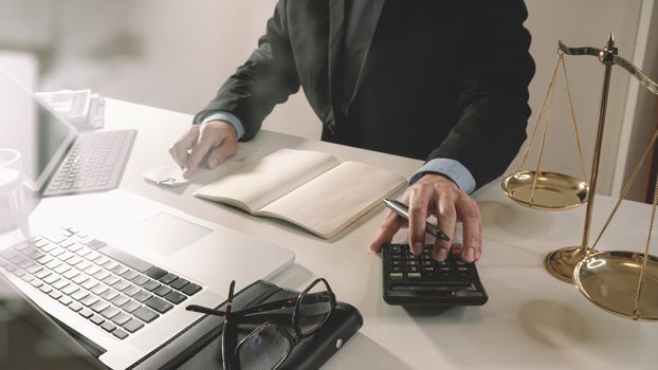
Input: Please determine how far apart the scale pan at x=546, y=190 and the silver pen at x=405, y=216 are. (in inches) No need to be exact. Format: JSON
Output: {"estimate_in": 7}
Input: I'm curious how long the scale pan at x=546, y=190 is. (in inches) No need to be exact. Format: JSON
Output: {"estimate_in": 4}
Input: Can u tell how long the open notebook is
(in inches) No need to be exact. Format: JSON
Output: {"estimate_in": 11}
